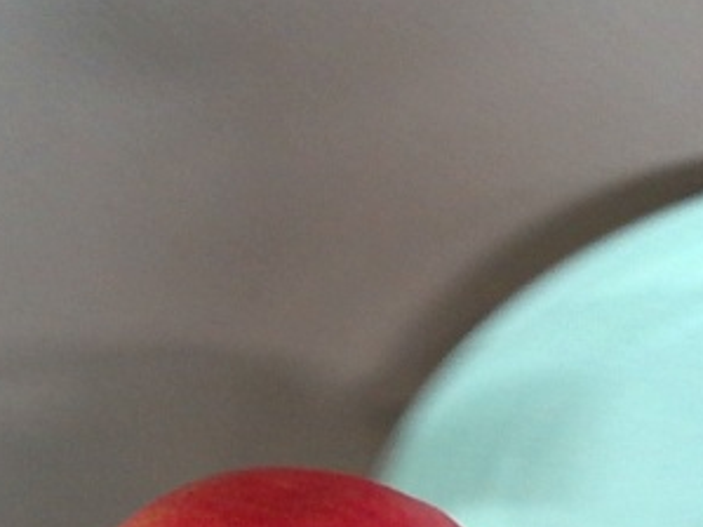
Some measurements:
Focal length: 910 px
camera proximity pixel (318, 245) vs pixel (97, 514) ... pixel (318, 245)
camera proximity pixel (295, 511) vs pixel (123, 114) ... pixel (295, 511)
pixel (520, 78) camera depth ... 7 in
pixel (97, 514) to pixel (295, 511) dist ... 5 in
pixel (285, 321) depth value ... 8 in
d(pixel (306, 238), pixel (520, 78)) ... 2 in
